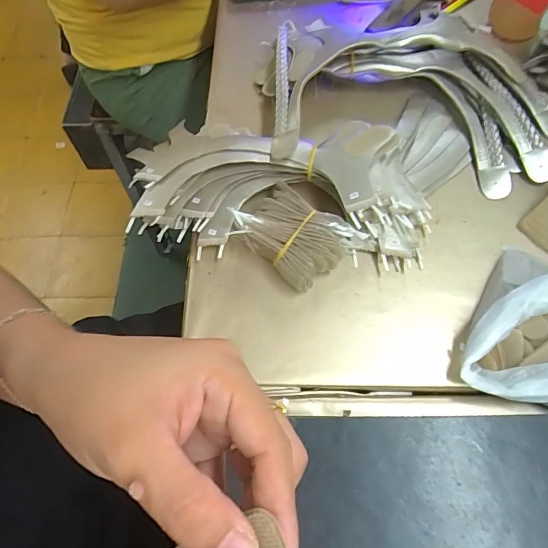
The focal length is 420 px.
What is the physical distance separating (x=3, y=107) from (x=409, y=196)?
5.278 ft

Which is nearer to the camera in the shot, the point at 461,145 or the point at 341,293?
the point at 341,293

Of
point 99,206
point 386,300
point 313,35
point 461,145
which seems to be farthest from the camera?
point 99,206

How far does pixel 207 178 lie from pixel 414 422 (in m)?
0.267

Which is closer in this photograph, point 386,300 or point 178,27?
point 386,300

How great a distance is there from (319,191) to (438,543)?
11.93 inches

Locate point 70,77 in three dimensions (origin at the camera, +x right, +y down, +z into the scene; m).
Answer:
(-0.735, -0.709, 1.523)

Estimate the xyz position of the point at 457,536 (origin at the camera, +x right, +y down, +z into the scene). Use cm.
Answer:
(12.0, 17.2, 27.6)

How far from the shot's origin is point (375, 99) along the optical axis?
471 millimetres

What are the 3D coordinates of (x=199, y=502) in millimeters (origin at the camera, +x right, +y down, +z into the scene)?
(-23, 71, 132)

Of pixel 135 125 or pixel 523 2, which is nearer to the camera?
pixel 523 2

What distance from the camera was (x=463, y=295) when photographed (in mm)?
366

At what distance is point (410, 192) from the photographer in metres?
0.382

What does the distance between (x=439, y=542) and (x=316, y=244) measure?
228 mm

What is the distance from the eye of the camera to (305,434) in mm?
304

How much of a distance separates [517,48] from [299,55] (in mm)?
284

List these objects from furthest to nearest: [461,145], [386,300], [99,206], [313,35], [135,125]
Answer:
[99,206] > [135,125] > [313,35] > [461,145] > [386,300]

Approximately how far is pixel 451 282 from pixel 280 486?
0.929ft

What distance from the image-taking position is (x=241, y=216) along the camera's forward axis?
0.368m

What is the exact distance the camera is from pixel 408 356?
0.347 metres

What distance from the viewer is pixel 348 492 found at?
290 millimetres

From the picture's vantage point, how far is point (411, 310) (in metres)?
0.363

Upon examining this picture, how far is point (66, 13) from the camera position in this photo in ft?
1.958
